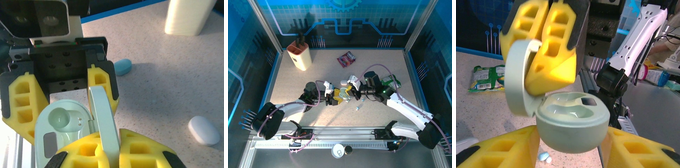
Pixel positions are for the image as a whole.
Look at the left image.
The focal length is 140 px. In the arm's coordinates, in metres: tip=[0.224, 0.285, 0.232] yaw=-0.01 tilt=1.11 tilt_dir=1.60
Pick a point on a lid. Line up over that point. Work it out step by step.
Lid: at (103, 119)
Spot straight below the gripper: (114, 136)
Error right in the image ~ -0.003 m
Error up in the image ~ -0.001 m
Image right, in the arm's axes = (cos(yaw), sin(yaw)) = (cos(-0.01), sin(-0.01)) = (1.000, -0.010)
Image up, in the arm's axes = (-sin(yaw), cos(yaw)) = (0.010, 1.000)
Move = error right * image right + error up * image up = -0.003 * (1.000, -0.010) + (-0.001) * (0.010, 1.000) = (-0.003, -0.001) m
Goal = tip + move = (0.224, 0.285) + (-0.003, -0.001) = (0.221, 0.284) m
Distance to move = sqrt((-0.003)**2 + (-0.001)**2) = 0.003 m
Lined up before moving (within 0.02 m)? 0.003 < 0.02, so yes
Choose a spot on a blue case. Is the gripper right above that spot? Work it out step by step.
Blue case: at (122, 67)
Spot straight below the gripper: (114, 136)
Error right in the image ~ 0.010 m
Error up in the image ~ 0.250 m
Image right, in the arm's axes = (cos(yaw), sin(yaw)) = (cos(-0.01), sin(-0.01)) = (1.000, -0.010)
Image up, in the arm's axes = (-sin(yaw), cos(yaw)) = (0.010, 1.000)
Move = error right * image right + error up * image up = 0.010 * (1.000, -0.010) + 0.250 * (0.010, 1.000) = (0.013, 0.250) m
Goal = tip + move = (0.224, 0.285) + (0.013, 0.250) = (0.237, 0.535) m
Distance to move = sqrt(0.013**2 + 0.250**2) = 0.250 m
Lined up (within 0.02 m)? 0.250 >= 0.02, so no
